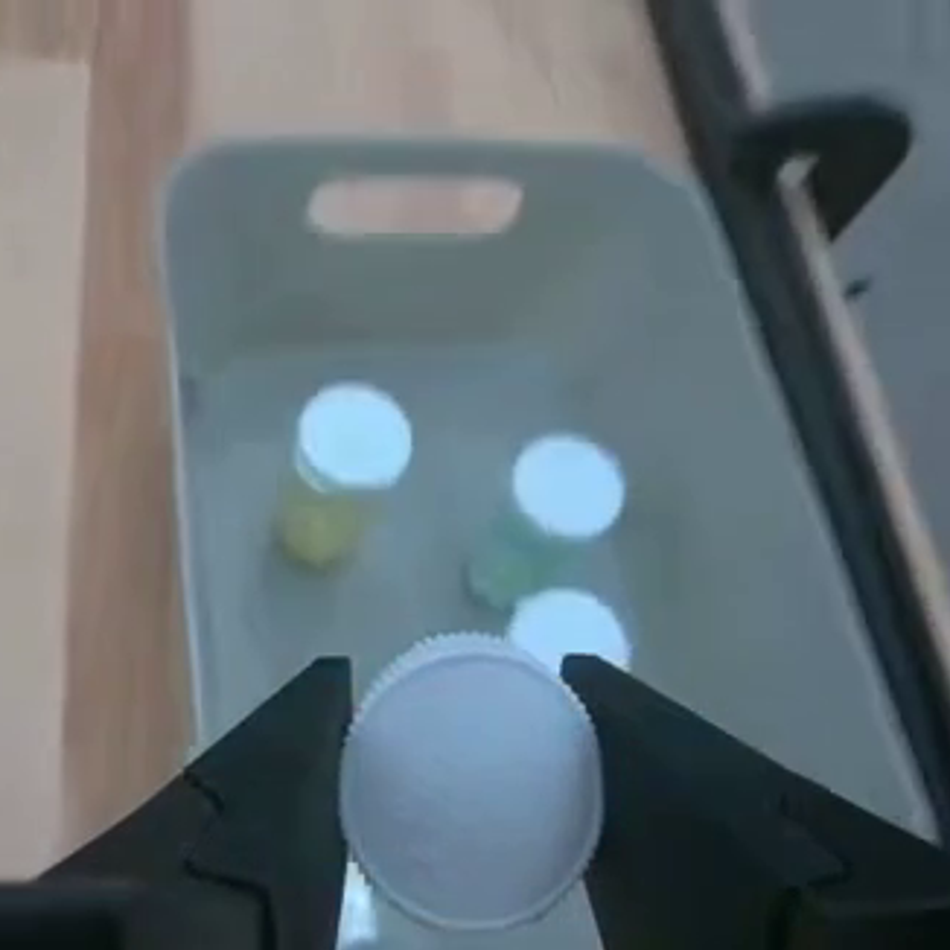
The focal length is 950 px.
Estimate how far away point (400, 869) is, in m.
0.09
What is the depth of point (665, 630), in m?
0.28
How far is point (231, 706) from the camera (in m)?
0.25
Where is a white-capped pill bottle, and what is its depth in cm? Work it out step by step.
Location: (473, 785)
Endpoints: (470, 633), (470, 928)
Apparent size = 928 - 633 = 295 px
Actual size ≈ 2.6 cm
Distance from the camera = focal length × actual size / apparent size = 950 × 2.6 / 295 = 8.4 cm
